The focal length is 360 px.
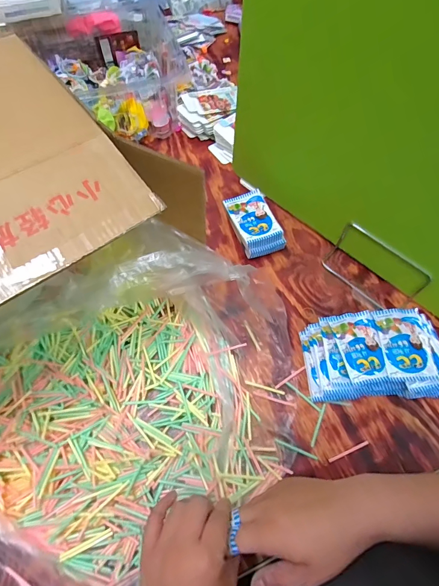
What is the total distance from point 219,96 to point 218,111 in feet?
0.17

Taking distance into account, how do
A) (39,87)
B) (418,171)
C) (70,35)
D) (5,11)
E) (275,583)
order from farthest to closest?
1. (70,35)
2. (5,11)
3. (418,171)
4. (39,87)
5. (275,583)

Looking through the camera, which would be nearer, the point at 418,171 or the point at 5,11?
the point at 418,171

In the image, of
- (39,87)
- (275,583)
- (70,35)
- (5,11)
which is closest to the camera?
(275,583)

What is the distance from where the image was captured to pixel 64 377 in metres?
0.50

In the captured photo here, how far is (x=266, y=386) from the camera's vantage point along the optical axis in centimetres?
52.9

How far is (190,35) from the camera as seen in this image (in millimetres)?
908

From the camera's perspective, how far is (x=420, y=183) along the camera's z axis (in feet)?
1.65

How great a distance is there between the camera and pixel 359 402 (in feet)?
1.73

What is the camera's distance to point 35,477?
45.7 centimetres

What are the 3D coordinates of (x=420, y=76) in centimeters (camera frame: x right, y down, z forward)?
(24.2, -26.1, 41.7)

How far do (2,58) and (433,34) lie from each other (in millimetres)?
528

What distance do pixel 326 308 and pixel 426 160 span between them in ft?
0.83

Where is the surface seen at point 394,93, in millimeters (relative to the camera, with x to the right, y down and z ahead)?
(231, -265, 459)

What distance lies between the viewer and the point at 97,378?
514mm

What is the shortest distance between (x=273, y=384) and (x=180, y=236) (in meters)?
0.25

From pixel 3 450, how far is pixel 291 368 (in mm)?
392

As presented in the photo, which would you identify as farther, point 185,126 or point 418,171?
point 185,126

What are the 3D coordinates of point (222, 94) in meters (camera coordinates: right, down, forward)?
(0.007, -0.441, 0.767)

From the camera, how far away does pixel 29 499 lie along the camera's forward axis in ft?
1.49

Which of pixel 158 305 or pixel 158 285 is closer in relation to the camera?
pixel 158 285

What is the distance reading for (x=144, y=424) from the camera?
0.50m

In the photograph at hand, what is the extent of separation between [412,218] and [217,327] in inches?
13.52
